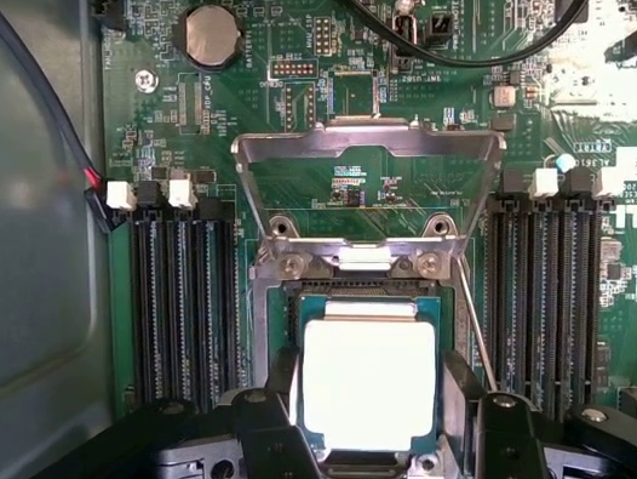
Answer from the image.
### Give the depth of point (262, 272) relative to the camera. (Unit: cm)
16.8 cm.

### Give the depth of point (367, 432) relative to the camera. (Unit: cm)
14.3 cm.

### Give the depth of point (510, 102) relative to the camera. (Unit: cm)
15.9 cm.

